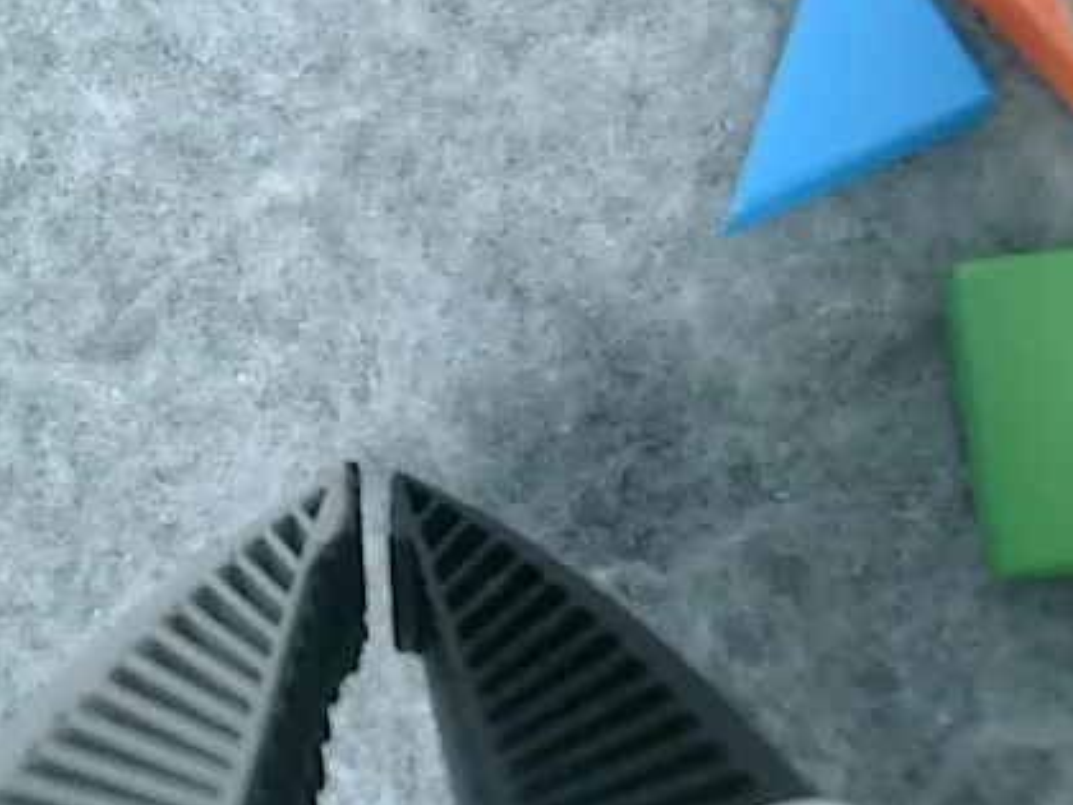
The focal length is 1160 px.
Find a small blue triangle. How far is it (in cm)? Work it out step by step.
Location: (877, 80)
Edge pixels: (783, 54), (971, 120)
Apparent size = sqrt((971 - 783)**2 + (120 - 54)**2) = 199 px
Real size ~ 2.1 cm
Depth = focal length * real size / apparent size = 1160 * 2.1 / 199 = 12.2 cm
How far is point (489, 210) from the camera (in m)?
0.145
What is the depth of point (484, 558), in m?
0.110
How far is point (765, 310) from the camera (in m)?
0.135
